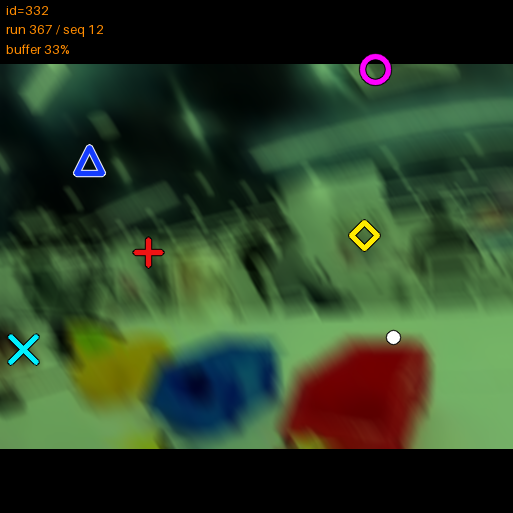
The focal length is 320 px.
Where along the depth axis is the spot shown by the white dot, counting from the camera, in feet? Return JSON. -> {"estimate_ft": 2.2}
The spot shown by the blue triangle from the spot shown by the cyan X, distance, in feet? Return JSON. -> {"estimate_ft": 13.6}
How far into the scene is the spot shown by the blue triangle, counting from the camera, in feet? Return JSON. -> {"estimate_ft": 12.0}
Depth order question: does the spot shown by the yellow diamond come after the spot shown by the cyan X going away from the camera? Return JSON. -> {"estimate": true}
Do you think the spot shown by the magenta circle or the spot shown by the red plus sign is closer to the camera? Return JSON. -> {"estimate": "spot shown by the magenta circle"}
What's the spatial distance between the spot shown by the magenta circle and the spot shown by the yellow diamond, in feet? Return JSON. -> {"estimate_ft": 7.3}
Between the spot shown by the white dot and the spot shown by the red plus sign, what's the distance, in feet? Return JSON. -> {"estimate_ft": 16.5}
